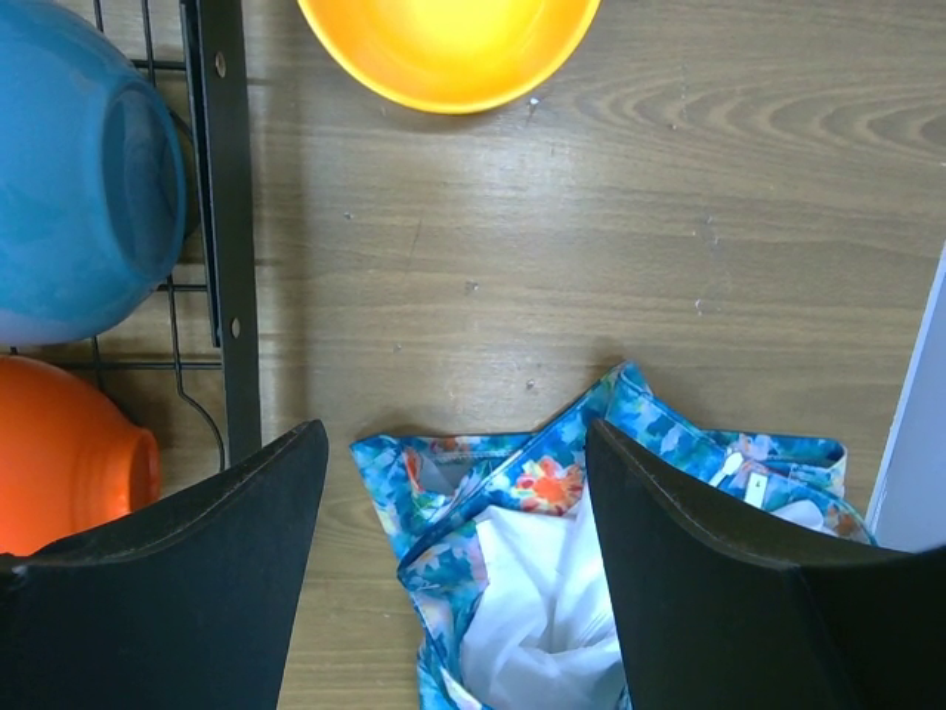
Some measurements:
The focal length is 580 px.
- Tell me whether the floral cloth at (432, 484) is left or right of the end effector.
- left
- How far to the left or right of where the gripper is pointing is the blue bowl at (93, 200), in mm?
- 107 mm to the left
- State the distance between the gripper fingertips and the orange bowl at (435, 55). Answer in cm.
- roughly 17.0 cm
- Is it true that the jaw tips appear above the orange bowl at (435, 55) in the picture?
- no
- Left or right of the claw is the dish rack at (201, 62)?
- left
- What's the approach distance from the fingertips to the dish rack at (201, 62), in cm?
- roughly 11.7 cm
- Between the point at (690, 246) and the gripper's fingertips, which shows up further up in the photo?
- the point at (690, 246)
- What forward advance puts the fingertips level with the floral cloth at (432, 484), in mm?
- roughly 48 mm
